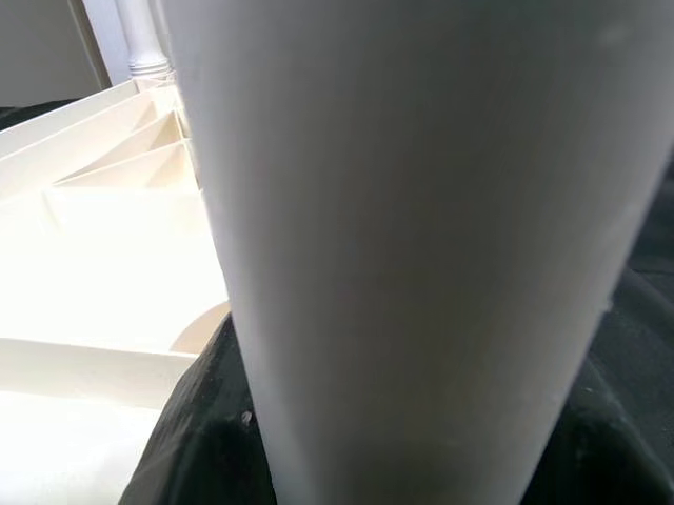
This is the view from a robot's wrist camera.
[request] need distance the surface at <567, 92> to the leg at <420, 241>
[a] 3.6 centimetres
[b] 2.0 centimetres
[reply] b
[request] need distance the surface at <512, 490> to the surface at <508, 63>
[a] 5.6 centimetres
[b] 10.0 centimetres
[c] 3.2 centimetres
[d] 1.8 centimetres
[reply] a
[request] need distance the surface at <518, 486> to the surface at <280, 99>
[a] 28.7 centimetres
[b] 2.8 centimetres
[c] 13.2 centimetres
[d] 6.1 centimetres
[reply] d
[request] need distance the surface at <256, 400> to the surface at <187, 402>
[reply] 1.0 centimetres
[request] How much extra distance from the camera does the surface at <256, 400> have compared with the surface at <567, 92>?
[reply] 2.0 centimetres
